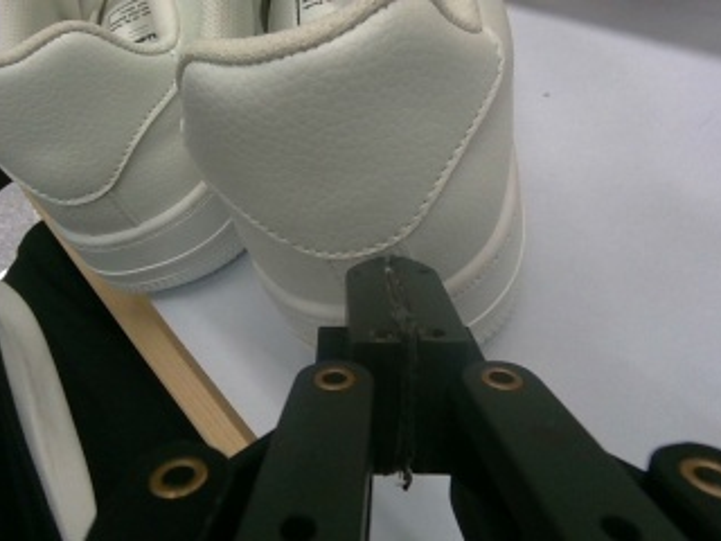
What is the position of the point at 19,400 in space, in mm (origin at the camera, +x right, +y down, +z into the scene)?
(-198, 75, 276)

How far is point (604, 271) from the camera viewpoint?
16.0cm

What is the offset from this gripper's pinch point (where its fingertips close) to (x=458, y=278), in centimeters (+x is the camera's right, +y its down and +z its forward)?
(1.8, -0.5, 0.4)

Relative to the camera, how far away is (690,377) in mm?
137

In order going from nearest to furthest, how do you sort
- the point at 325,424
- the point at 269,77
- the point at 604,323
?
the point at 325,424 → the point at 269,77 → the point at 604,323

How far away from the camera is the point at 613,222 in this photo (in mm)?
169

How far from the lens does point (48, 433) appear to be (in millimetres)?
259

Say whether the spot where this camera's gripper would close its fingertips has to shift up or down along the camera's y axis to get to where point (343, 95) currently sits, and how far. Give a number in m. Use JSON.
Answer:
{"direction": "up", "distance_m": 0.039}

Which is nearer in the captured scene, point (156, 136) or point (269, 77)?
point (269, 77)

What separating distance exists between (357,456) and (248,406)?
0.388ft

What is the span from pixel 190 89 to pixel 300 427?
0.07 metres

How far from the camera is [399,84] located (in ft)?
0.30

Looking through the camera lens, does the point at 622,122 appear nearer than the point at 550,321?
No

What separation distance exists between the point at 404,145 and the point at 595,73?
5.93 inches

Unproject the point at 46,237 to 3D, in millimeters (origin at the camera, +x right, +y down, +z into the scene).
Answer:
(-240, -25, 365)

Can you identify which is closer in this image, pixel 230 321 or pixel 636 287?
pixel 636 287

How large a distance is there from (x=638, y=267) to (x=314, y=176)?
114mm

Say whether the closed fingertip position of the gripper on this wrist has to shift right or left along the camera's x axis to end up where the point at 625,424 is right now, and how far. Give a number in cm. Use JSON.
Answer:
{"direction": "right", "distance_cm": 6.7}

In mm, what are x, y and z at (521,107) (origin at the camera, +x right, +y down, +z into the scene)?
(68, -69, 208)

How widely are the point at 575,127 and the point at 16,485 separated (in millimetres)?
310

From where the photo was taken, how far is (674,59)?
200 mm

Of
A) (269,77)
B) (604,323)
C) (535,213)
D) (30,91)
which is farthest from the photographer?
(535,213)

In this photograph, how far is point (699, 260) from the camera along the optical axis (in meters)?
0.15

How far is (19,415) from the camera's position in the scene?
26.8 centimetres

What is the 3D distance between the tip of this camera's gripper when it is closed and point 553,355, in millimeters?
68

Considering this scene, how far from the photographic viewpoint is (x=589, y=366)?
0.15 metres

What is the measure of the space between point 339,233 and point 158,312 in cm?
13.4
